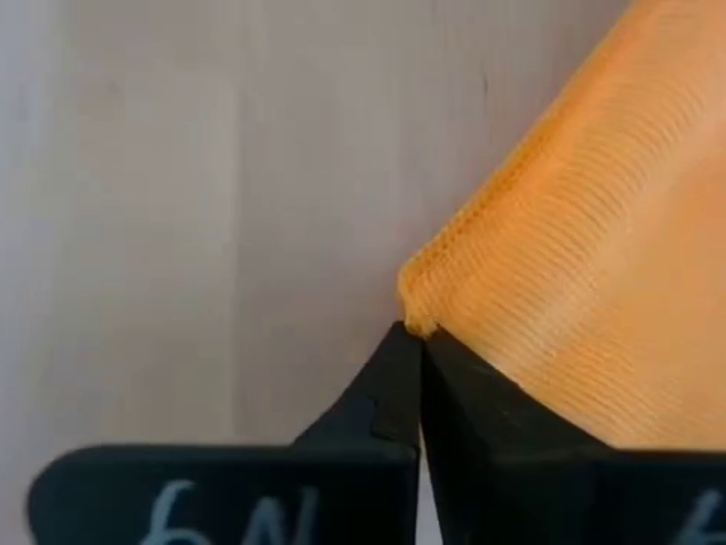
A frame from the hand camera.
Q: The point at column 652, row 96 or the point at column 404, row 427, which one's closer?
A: The point at column 404, row 427, it seems.
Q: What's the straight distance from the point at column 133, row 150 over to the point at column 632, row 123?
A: I'd say 13 centimetres.
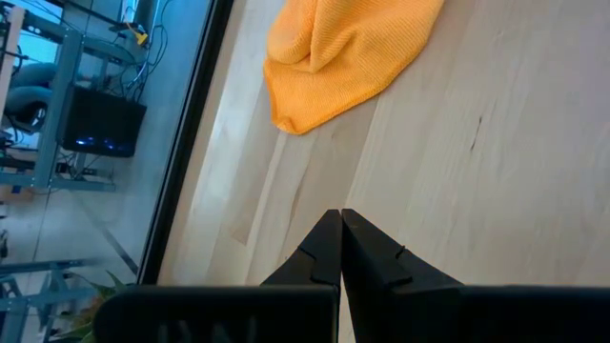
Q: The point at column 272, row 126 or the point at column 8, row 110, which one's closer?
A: The point at column 272, row 126, it seems.
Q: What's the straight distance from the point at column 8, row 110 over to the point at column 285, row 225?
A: I'd say 303 centimetres.
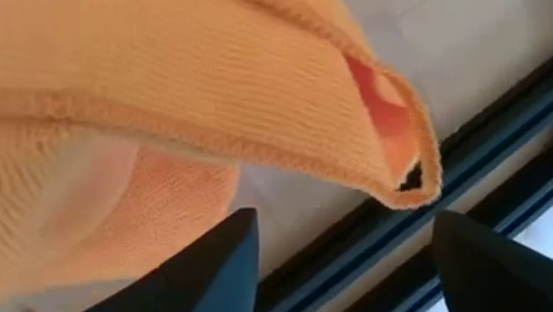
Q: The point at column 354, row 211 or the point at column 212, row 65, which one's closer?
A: The point at column 212, row 65, it seems.
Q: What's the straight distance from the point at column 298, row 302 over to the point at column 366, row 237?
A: I'd say 5 centimetres.
